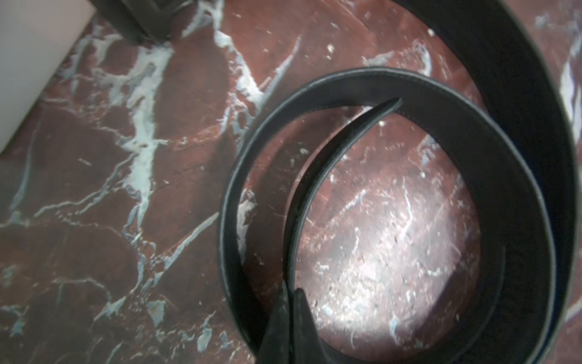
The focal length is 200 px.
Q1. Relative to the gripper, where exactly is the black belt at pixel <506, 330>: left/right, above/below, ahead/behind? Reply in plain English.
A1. 0.120 metres to the right, 0.032 metres down and 0.003 metres forward, gripper frame.

